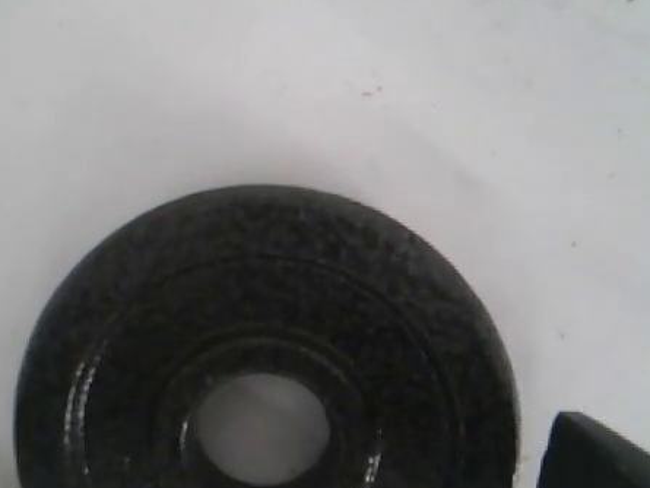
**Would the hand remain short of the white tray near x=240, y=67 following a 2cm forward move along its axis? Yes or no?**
Yes

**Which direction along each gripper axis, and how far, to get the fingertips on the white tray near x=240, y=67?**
Left: 0.4cm / up: 6.0cm / forward: 3.9cm

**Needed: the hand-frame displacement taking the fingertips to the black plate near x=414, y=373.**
Right: 2.7cm / up: 1.0cm / forward: 1.2cm

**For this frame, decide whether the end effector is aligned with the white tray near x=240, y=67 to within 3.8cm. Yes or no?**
No

